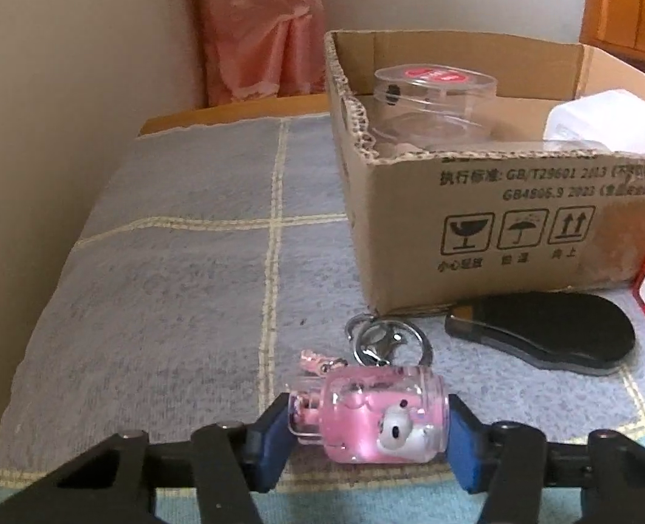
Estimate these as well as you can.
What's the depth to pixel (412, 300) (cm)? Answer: Around 18.5 cm.
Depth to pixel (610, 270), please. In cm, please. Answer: Around 18.6 cm.
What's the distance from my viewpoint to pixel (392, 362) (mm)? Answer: Around 176 mm.
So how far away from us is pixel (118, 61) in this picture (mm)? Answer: Around 448 mm.
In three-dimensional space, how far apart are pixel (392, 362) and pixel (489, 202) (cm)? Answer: Around 7.3 cm.
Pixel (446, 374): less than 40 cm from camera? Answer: Yep.
